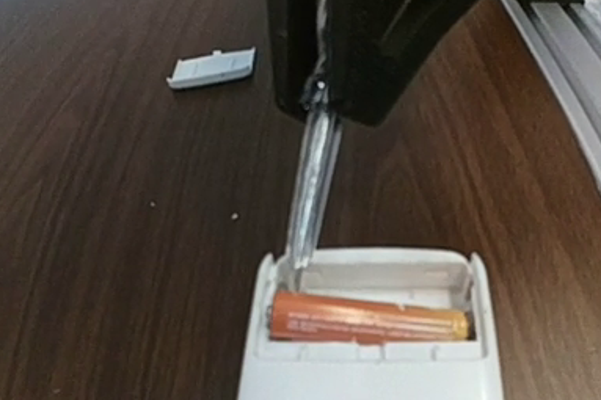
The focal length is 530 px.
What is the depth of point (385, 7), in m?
0.106
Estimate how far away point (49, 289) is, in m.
0.196
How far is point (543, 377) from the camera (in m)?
0.157
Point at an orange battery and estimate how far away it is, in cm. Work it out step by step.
Location: (302, 316)
Endpoints: (272, 314), (469, 324)
Apparent span = √((469 - 272)² + (324 - 314)²) = 197 px
True span ≈ 4.3 cm
Distance = focal length · true span / apparent span = 530 · 4.3 / 197 = 11.6 cm
